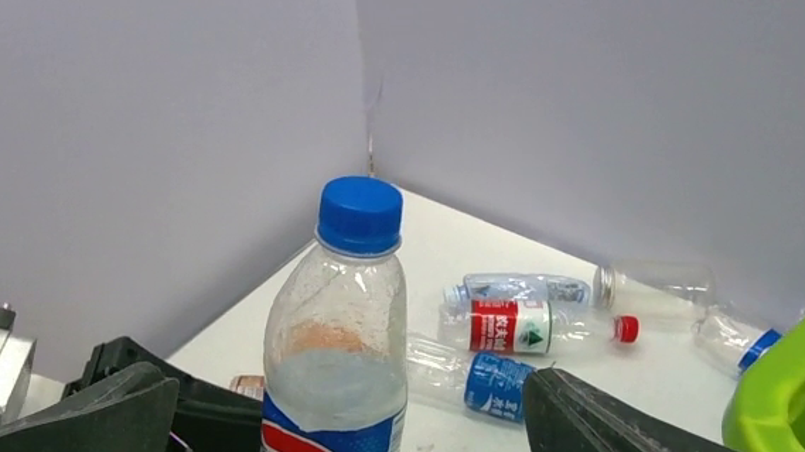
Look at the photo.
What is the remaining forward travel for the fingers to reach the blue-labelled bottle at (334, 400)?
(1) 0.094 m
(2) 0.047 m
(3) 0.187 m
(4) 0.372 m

2

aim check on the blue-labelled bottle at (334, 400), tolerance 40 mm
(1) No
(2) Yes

1

